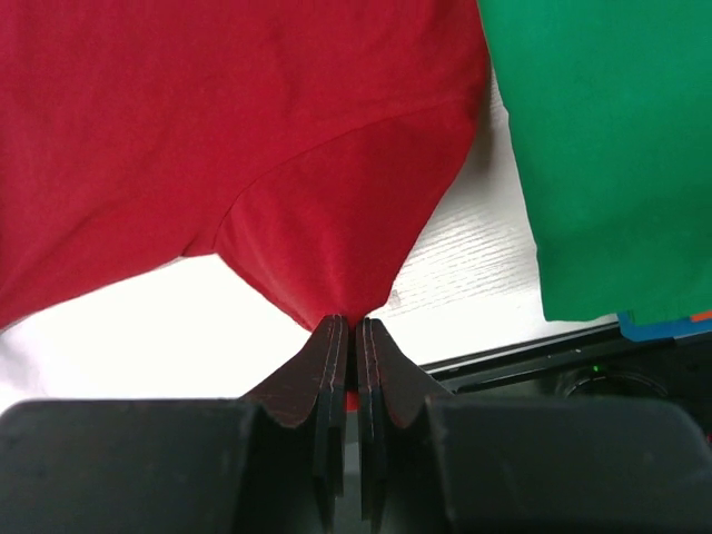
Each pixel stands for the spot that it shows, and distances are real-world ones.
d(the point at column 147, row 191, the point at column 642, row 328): 13.8 in
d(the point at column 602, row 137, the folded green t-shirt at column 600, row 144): 0.1 in
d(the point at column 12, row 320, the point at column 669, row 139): 22.4 in
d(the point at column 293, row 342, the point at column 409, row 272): 4.6 in
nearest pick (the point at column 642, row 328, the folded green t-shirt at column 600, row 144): The folded green t-shirt at column 600, row 144
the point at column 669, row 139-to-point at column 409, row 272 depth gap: 5.1 in
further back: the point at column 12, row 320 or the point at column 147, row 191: The point at column 12, row 320
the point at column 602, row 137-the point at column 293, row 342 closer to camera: The point at column 602, row 137
